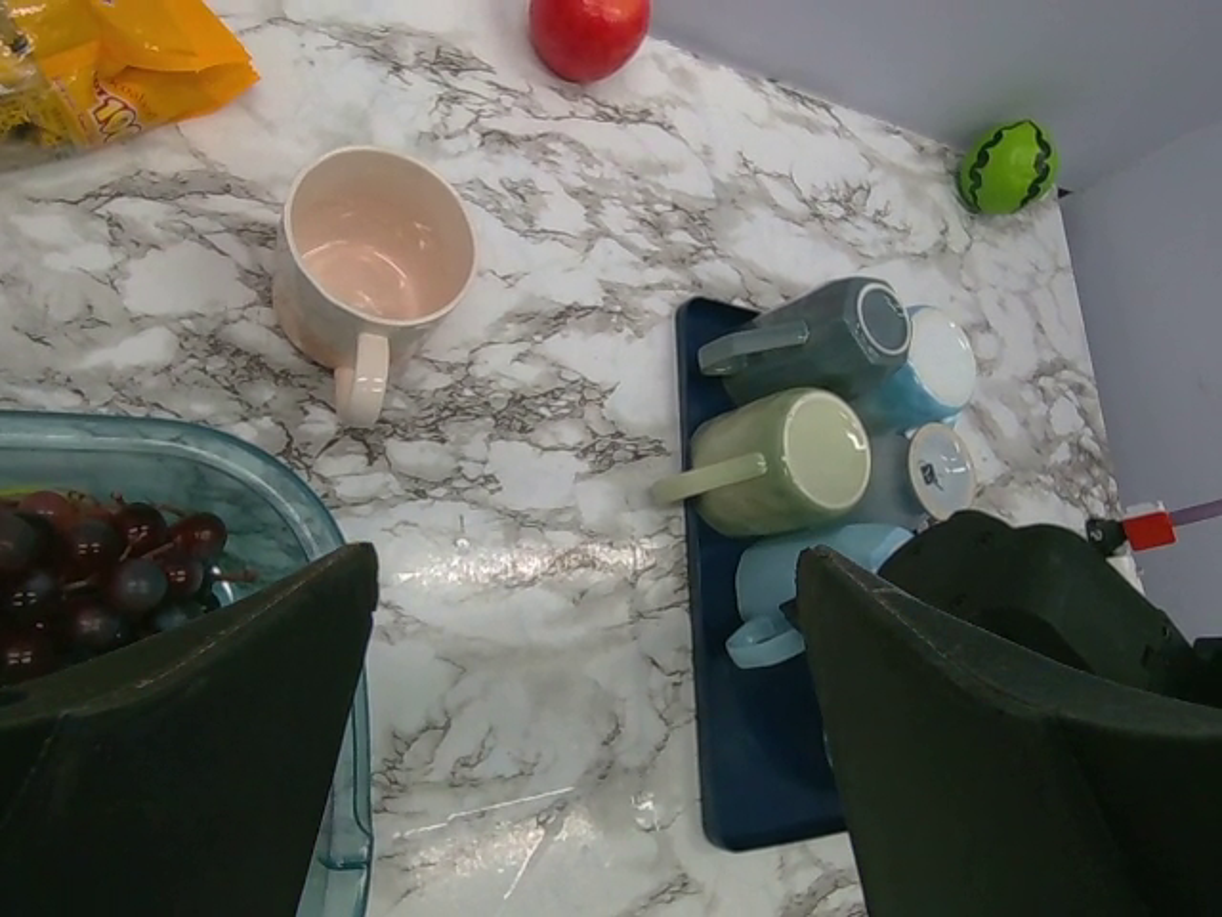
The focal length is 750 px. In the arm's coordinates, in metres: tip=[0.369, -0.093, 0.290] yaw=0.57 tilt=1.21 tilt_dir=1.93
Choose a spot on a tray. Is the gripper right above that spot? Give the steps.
Tray: at (770, 793)
Where the gripper would land: (341, 635)
Error right in the image ≈ 0.272 m
Error up in the image ≈ -0.092 m
Image right, in the arm's axes = (cos(yaw), sin(yaw)) = (cos(0.57), sin(0.57)) = (0.842, 0.540)
Image up, in the arm's axes = (-sin(yaw), cos(yaw)) = (-0.540, 0.842)
Move = error right * image right + error up * image up = 0.272 * (0.842, 0.540) + (-0.092) * (-0.540, 0.842) = (0.279, 0.069) m
Target = tip + move = (0.369, -0.093) + (0.279, 0.069) = (0.648, -0.024) m
Distance to move = sqrt(0.279^2 + 0.069^2) = 0.287 m
Lined up (within 0.02 m)? 0.287 >= 0.02, so no
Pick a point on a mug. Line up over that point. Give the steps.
Mug: at (375, 253)
Where the gripper would land: (341, 635)
Error right in the image ≈ -0.005 m (measured parallel to the ground, though from here the point appears right of the landing spot)
Error up in the image ≈ 0.207 m
Image right, in the arm's axes = (cos(yaw), sin(yaw)) = (cos(0.57), sin(0.57)) = (0.842, 0.540)
Image up, in the arm's axes = (-sin(yaw), cos(yaw)) = (-0.540, 0.842)
Move = error right * image right + error up * image up = -0.005 * (0.842, 0.540) + 0.207 * (-0.540, 0.842) = (-0.116, 0.172) m
Target = tip + move = (0.369, -0.093) + (-0.116, 0.172) = (0.253, 0.079) m
Distance to move = sqrt((-0.116)^2 + 0.172^2) = 0.207 m
Lined up before the move (within 0.02 m)? 0.207 >= 0.02, so no
